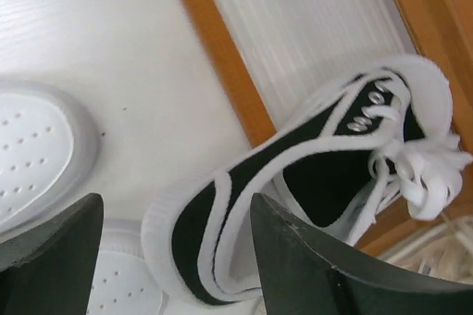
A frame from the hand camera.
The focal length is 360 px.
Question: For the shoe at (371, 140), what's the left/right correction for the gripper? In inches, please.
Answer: Roughly 3.8 in right for the shoe at (371, 140).

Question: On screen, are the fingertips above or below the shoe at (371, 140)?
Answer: The fingertips appear below the shoe at (371, 140) in the photo.

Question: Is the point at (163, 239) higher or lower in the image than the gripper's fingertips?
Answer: In the image, the point at (163, 239) appears lower than the gripper's fingertips.

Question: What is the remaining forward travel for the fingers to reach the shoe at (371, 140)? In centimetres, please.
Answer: That'd be 4.0 cm.

